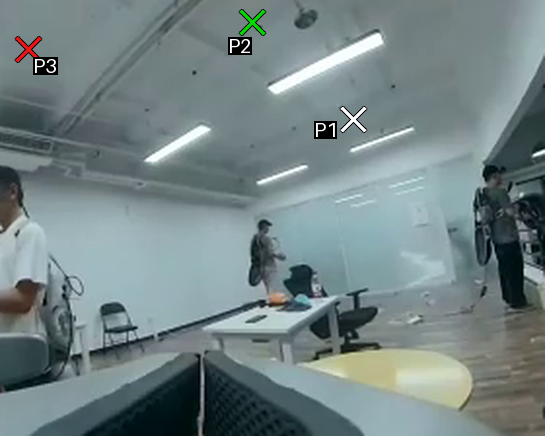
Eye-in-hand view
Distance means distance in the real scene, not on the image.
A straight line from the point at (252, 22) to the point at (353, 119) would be 3.91 m long.
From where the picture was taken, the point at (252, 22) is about 3.03 m away.
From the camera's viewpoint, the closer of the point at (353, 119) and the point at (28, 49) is the point at (28, 49).
